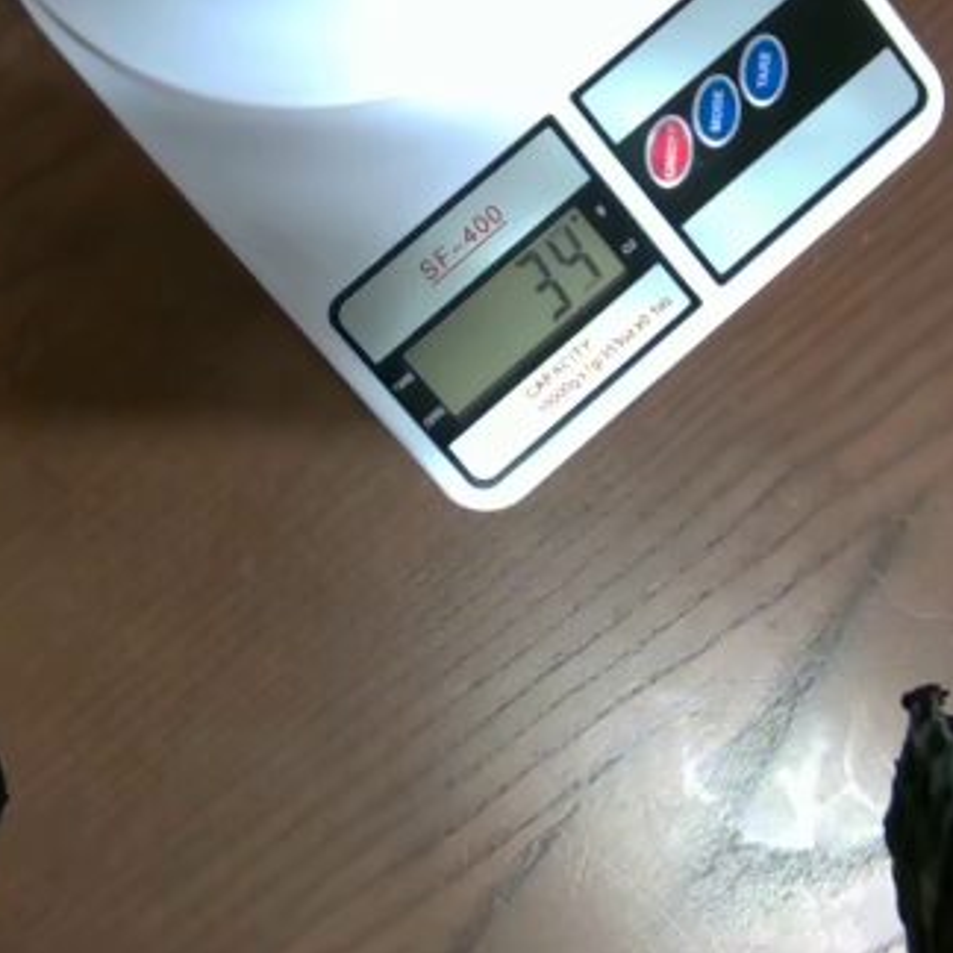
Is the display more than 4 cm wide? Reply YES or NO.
NO.

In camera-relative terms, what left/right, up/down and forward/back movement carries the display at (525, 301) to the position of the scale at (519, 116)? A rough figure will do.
0 cm left, then 4 cm up, then 0 cm back.

